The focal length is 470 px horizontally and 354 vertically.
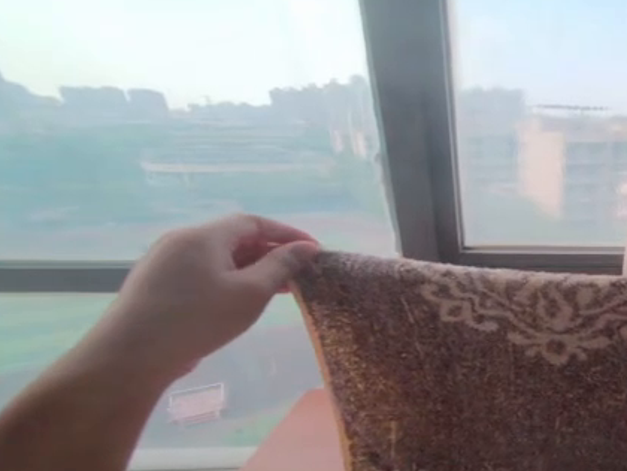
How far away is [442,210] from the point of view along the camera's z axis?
2.367 ft

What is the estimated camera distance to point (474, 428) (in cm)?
29.7

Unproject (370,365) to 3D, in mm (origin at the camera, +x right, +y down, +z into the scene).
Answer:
(30, 111, 322)

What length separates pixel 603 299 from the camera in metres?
0.215

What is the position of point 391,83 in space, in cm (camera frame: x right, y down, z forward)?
(9.8, -25.2, 67.2)

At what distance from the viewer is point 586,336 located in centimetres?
23.0

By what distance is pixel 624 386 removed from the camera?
0.224 meters

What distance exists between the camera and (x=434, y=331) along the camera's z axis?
0.285 m

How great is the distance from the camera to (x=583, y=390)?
239 millimetres

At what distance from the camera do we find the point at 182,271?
0.263 meters

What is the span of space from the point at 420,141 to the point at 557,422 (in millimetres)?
540

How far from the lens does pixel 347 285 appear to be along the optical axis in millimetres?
308

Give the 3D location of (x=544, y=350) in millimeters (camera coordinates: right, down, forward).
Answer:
(121, 84, 246)
